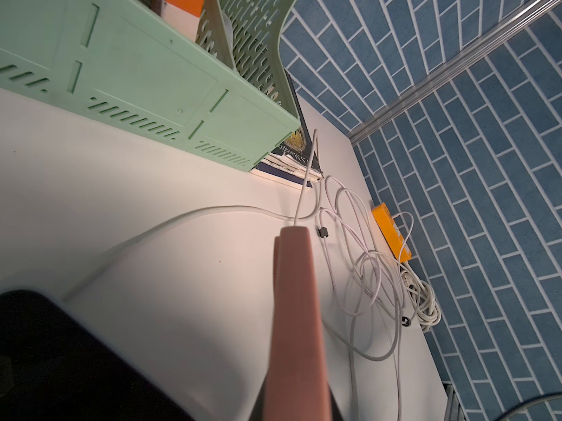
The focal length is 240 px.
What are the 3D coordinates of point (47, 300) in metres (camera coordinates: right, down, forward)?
(-0.110, 0.040, 0.115)

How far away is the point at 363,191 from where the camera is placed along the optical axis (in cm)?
61.4

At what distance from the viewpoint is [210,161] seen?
0.25 meters

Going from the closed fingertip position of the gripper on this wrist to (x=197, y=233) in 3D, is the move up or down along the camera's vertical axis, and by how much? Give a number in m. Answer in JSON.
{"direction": "up", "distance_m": 0.037}

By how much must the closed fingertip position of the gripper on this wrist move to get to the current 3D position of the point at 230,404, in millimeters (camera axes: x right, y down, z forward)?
(-41, 74, 71)

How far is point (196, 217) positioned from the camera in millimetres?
208

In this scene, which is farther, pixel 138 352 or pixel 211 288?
pixel 211 288

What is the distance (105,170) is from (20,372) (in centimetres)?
11.5

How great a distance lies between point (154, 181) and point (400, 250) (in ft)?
1.83

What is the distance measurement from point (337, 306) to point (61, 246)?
0.28 meters

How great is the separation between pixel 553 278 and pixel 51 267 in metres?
0.76

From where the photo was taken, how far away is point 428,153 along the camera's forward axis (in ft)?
2.03

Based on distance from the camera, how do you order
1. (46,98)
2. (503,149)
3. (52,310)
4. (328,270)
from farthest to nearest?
(503,149) → (328,270) → (46,98) → (52,310)

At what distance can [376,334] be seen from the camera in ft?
1.17

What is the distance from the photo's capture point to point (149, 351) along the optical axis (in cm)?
14.4

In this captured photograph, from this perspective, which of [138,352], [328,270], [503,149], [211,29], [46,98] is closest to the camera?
[138,352]

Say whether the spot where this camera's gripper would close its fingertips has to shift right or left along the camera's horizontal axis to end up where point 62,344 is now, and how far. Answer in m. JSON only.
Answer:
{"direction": "left", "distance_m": 0.107}

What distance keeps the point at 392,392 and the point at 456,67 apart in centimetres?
69.1

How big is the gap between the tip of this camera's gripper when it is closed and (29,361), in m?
0.11

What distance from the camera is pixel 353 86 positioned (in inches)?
23.11

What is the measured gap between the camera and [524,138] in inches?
19.51

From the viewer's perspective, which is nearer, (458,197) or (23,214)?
(23,214)

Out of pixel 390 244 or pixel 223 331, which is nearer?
pixel 223 331

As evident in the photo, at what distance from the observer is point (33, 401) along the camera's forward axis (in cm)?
10.0

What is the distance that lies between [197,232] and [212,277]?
38 millimetres

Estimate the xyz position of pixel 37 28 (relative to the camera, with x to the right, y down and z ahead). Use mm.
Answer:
(-120, -84, 130)

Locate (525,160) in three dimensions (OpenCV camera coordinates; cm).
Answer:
(53.7, -10.3, 49.0)
